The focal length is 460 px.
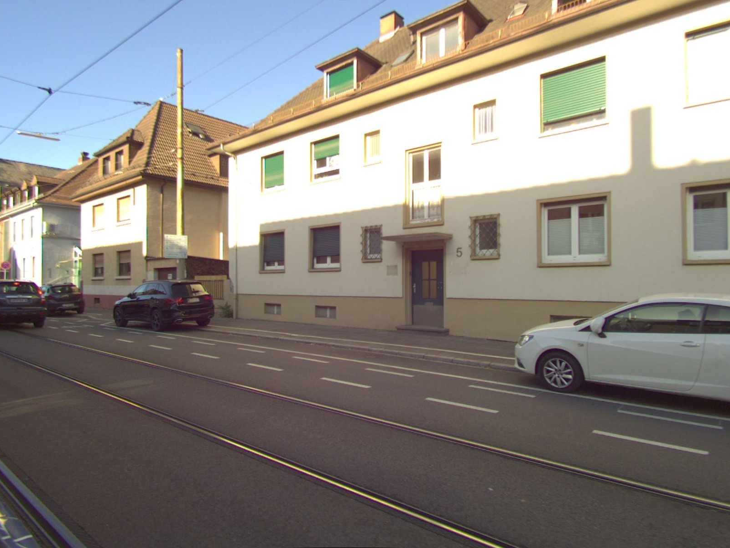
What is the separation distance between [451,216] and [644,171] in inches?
169

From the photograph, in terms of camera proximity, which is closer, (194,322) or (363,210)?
(363,210)

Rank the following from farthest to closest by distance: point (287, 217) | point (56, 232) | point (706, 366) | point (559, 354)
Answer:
point (56, 232), point (287, 217), point (559, 354), point (706, 366)

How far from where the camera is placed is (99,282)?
87.6 feet

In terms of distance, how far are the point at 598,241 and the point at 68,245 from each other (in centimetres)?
3847

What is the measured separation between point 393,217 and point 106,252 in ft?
67.5

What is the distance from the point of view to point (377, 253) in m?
13.8

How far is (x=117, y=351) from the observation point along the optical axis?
1014 centimetres

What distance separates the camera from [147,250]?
23.1 metres

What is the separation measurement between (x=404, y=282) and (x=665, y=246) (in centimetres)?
616

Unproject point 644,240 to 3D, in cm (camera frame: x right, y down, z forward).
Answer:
(556, -64, 929)

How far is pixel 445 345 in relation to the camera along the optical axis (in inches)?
427

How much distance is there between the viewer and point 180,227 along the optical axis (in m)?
20.2

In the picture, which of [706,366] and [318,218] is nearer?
[706,366]

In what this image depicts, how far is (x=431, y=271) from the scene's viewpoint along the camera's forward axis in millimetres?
15126

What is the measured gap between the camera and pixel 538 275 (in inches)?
417

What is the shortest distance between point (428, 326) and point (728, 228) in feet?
22.2

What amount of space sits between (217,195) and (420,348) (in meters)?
19.6

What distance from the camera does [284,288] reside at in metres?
16.1

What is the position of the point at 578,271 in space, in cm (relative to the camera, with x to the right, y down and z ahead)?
(461, -4, 1006)

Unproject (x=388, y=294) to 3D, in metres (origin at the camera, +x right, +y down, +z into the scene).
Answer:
(0.67, 0.57, 13.22)

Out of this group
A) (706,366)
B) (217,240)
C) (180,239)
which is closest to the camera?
(706,366)

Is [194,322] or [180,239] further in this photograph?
[180,239]
